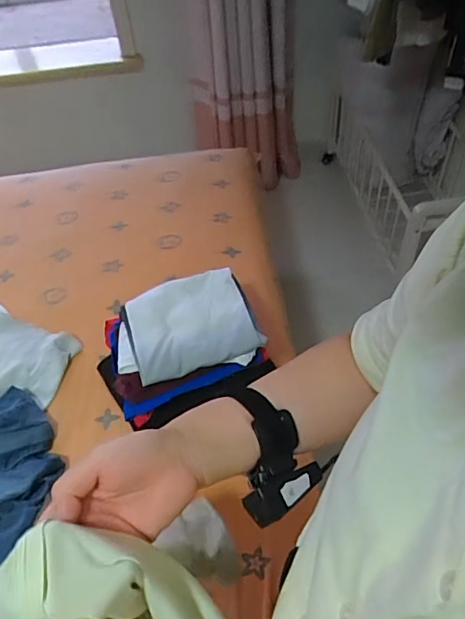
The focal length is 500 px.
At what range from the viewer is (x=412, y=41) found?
4.187 feet

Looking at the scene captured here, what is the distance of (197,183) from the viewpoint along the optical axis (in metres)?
1.41

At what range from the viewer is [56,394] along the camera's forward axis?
1022mm

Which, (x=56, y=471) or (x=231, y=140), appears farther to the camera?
(x=231, y=140)

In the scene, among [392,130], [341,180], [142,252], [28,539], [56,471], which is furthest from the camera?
[341,180]

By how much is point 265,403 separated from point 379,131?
5.231 feet

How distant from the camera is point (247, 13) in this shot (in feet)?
5.09

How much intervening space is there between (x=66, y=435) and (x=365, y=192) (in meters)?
1.32

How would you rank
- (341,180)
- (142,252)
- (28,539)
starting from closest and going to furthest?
(28,539) → (142,252) → (341,180)

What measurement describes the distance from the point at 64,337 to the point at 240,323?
42.2 cm

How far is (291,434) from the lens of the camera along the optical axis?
42.0cm

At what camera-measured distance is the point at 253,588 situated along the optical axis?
0.79 meters

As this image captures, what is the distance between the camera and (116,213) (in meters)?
1.34

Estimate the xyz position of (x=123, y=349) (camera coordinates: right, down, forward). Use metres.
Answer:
(-0.201, 0.074, 0.924)

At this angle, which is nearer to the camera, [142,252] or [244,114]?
[142,252]

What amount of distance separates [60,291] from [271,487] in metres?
0.94

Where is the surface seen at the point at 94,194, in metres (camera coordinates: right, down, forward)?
(-0.384, -0.320, 1.389)

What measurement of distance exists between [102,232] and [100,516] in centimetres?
101.4

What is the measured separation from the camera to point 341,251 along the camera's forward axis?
177.9 centimetres

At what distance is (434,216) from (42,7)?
1.94m

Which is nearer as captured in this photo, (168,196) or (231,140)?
(168,196)

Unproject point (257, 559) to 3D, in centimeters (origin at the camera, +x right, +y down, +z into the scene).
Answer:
(4.1, 40.5, 81.0)

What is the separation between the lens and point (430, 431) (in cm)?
26.2
